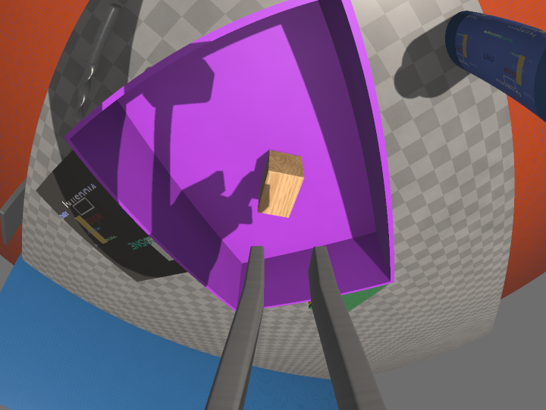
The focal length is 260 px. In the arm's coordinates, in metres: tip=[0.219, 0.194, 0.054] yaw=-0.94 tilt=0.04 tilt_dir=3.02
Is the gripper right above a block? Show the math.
Block: at (280, 184)
Spot straight below the gripper: (284, 144)
Offset right in the image ~ -0.002 m
Offset up in the image ~ -0.017 m
Image right, in the arm's axes = (cos(yaw), sin(yaw)) = (cos(-0.94), sin(-0.94)) = (0.590, -0.808)
Image up, in the arm's axes = (-sin(yaw), cos(yaw)) = (0.808, 0.590)
Move = offset right * image right + offset up * image up = -0.002 * (0.590, -0.808) + (-0.017) * (0.808, 0.590) = (-0.015, -0.008) m
Target = tip + move = (0.219, 0.194) + (-0.015, -0.008) = (0.204, 0.186) m
Distance to move = sqrt((-0.015)**2 + (-0.008)**2) = 0.017 m
Lined up (within 0.02 m)? 0.017 < 0.02, so yes
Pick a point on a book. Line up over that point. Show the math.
Book: at (104, 222)
Spot straight below the gripper: (284, 144)
Offset right in the image ~ -0.203 m
Offset up in the image ~ -0.082 m
Image right, in the arm's axes = (cos(yaw), sin(yaw)) = (cos(-0.94), sin(-0.94)) = (0.590, -0.808)
Image up, in the arm's axes = (-sin(yaw), cos(yaw)) = (0.808, 0.590)
Move = offset right * image right + offset up * image up = -0.203 * (0.590, -0.808) + (-0.082) * (0.808, 0.590) = (-0.186, 0.116) m
Target = tip + move = (0.219, 0.194) + (-0.186, 0.116) = (0.033, 0.310) m
Distance to move = sqrt((-0.186)**2 + 0.116**2) = 0.219 m
Already lined up (within 0.02 m)? 0.219 >= 0.02, so no
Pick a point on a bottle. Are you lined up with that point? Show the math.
Bottle: at (501, 56)
Spot straight below the gripper: (284, 144)
Offset right in the image ~ 0.123 m
Offset up in the image ~ 0.116 m
Image right, in the arm's axes = (cos(yaw), sin(yaw)) = (cos(-0.94), sin(-0.94)) = (0.590, -0.808)
Image up, in the arm's axes = (-sin(yaw), cos(yaw)) = (0.808, 0.590)
Move = offset right * image right + offset up * image up = 0.123 * (0.590, -0.808) + 0.116 * (0.808, 0.590) = (0.166, -0.031) m
Target = tip + move = (0.219, 0.194) + (0.166, -0.031) = (0.385, 0.163) m
Distance to move = sqrt(0.166**2 + (-0.031)**2) = 0.169 m
Lined up (within 0.02 m)? 0.169 >= 0.02, so no
